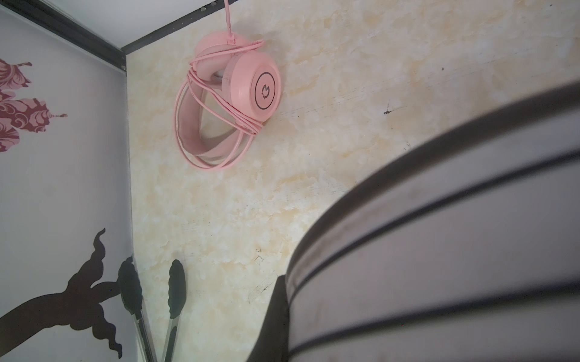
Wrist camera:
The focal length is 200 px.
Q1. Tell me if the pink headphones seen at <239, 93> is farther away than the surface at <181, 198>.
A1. No.

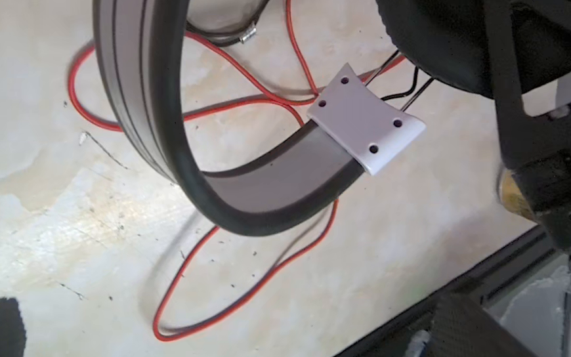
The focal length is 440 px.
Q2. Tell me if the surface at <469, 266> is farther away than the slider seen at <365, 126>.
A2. Yes.

